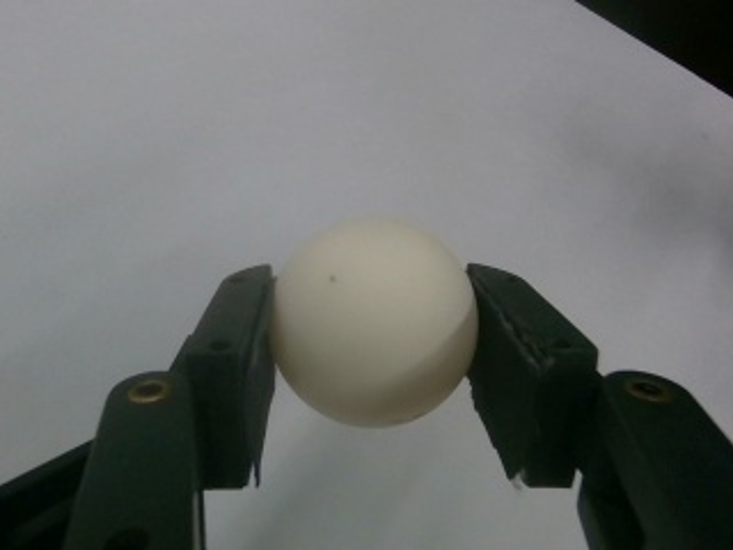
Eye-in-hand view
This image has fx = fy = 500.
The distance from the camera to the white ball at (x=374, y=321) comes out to 7.4 cm.
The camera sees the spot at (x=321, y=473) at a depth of 17.3 cm.
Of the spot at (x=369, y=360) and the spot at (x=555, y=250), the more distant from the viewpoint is the spot at (x=555, y=250).
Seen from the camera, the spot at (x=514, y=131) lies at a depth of 32.1 cm.
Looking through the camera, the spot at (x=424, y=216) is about 25.6 cm away.
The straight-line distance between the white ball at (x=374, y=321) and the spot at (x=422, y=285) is 1.0 cm.
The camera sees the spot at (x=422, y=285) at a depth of 7.7 cm.
